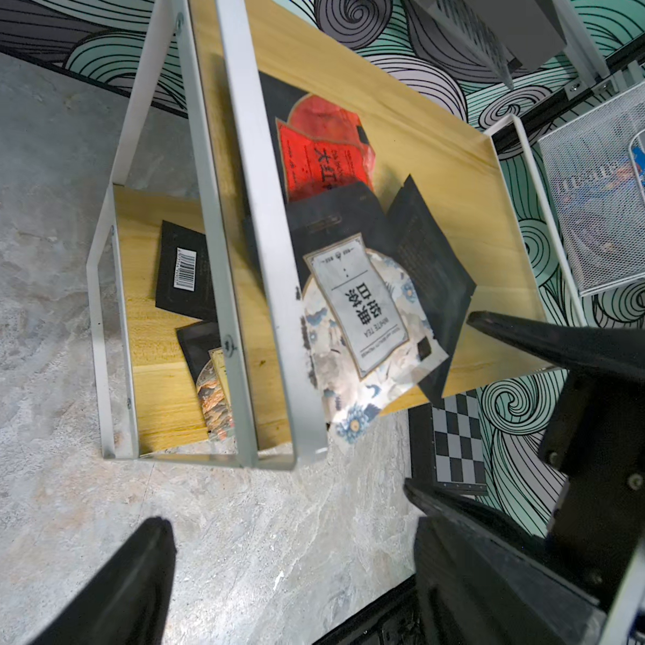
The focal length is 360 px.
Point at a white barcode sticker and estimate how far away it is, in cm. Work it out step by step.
Position in the image: (185, 256)
Edges: (183, 290), (185, 249)
Apparent span = √((185 − 183)² + (290 − 249)²) = 41 px
Physical span ≈ 3.4 cm
Distance = focal length × physical span ÷ apparent span = 360 × 3.4 ÷ 41 = 29.9 cm
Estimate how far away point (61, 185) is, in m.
0.418
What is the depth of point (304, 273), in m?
0.135
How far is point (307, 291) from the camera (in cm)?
13.4
